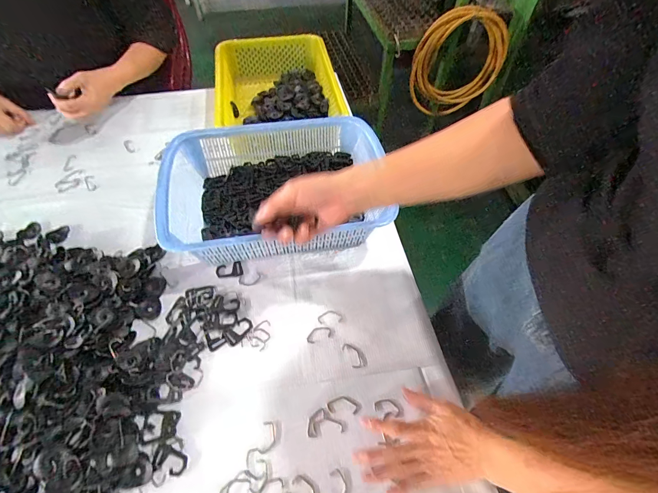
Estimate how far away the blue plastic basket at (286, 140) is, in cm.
58.5
